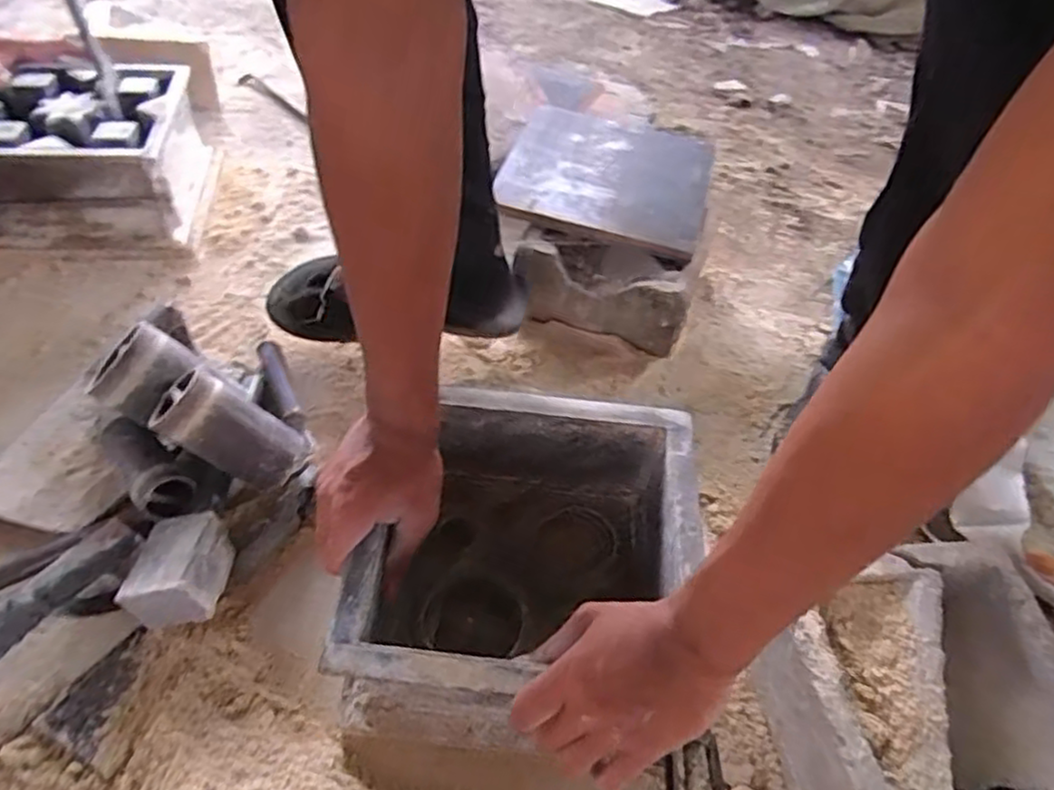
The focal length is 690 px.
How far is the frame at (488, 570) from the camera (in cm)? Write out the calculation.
Edges: (343, 572), (695, 570)
Actual size ≈ 26.9 cm
Size in pixels = √((695 − 343)² + (572 − 570)²) = 352 px
Depth = focal length × actual size / size in pixels = 690 × 26.9 / 352 = 52.7 cm
